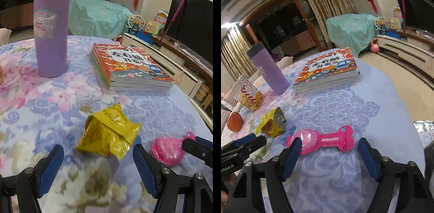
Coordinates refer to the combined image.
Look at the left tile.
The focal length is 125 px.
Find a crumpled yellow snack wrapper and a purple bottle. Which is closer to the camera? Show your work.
Crumpled yellow snack wrapper: at (109, 133), depth: about 11.0 cm
Purple bottle: at (52, 36), depth: about 16.3 cm
Depths: 11.0 < 16.3
Closer: crumpled yellow snack wrapper
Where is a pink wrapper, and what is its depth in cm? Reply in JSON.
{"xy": [168, 151], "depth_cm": 13.6}
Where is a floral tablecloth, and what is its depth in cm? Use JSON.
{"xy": [12, 143], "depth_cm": 12.8}
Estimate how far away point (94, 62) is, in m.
0.275
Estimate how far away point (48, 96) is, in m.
0.187
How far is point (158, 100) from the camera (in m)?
0.223
